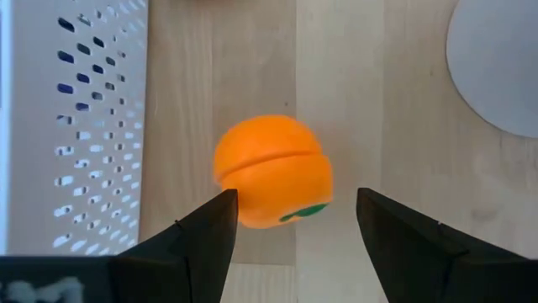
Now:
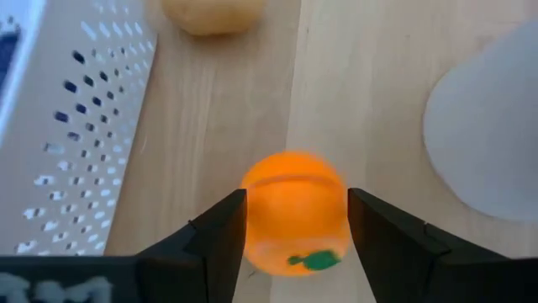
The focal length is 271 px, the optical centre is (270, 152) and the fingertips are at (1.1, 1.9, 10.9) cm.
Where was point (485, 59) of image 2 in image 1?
out of view
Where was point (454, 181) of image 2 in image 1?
[484, 107]
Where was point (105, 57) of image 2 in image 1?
[95, 21]
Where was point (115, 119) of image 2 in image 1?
[122, 85]
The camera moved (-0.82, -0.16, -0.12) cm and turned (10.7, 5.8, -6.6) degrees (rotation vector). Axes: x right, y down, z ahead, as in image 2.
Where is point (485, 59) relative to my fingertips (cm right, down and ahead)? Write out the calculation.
Same point in image 1: out of view, so can't triangulate
Depth ≈ 12.9 cm
Right of the camera ≈ 10.4 cm
Down from the camera ≈ -4.5 cm
From the fingertips = (right, down, depth) - fingertips = (10.4, -4.5, 12.9) - (1.1, 1.9, 10.9) = (9.3, -6.4, 2.0) cm
Would closing now pinch that exact spot? no
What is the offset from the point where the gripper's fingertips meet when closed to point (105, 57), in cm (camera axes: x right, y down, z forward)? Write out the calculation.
Same point in image 1: (95, 21)
Lens distortion: small
With the camera's turn undone = (95, 21) rotated by (-10.7, -5.8, 6.6) degrees = (83, 52)
Shift in x = 83 - 105 = -22 px
Pixels from centre = 83 - 270 = -187 px
Depth = (focal length · move right - pixels from centre · move ahead) / shift = (271 · (-0.82) - (-187) · (-0.12)) / (-22) = (-222.22 - 22.44) / (-22) = -244.66 / (-22) = 11.1 cm
Right of the camera = (x - centre x) · depth / focal length = (105 - 270) · 11.1 / 271 = -6.8 cm
Down from the camera = (y - centre y) · depth / focal length = (57 - 152) · 11.1 / 271 = -3.9 cm
From the fingertips = (right, down, depth) - fingertips = (-6.8, -3.9, 11.1) - (1.1, 1.9, 10.9) = (-7.9, -5.8, 0.2) cm
Would closing now pinch that exact spot? no
